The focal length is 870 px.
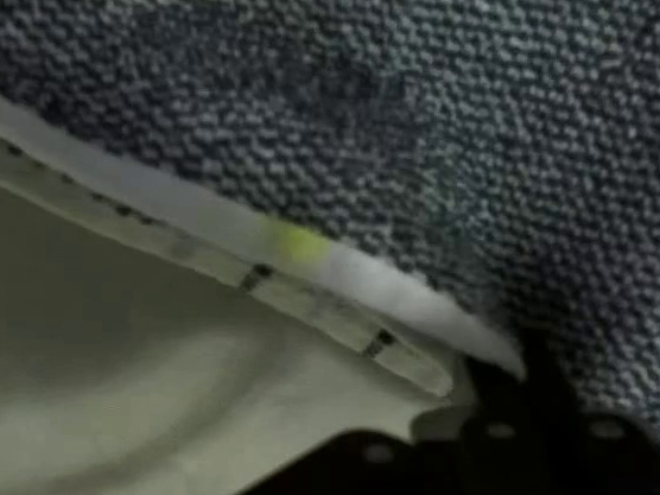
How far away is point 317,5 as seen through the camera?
6.47 inches

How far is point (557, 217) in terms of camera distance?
170mm

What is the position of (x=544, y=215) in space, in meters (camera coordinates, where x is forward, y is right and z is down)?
(0.170, 0.042, -0.006)

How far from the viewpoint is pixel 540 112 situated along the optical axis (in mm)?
170

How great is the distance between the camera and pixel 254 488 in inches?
4.36

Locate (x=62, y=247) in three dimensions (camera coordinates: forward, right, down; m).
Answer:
(0.223, -0.068, 0.000)

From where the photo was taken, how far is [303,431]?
261 mm

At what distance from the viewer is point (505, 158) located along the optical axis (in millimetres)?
171

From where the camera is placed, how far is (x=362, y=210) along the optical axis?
0.16m

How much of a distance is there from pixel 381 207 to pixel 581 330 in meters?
0.05

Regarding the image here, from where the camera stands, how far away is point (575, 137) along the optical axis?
0.558ft

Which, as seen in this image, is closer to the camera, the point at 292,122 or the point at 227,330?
the point at 292,122

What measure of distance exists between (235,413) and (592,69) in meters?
0.14

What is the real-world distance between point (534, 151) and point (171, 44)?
7.1cm

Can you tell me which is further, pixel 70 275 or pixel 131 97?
pixel 70 275

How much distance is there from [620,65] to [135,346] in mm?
145

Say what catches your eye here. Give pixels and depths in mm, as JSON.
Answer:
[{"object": "towel", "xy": [539, 78], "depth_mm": 170}]
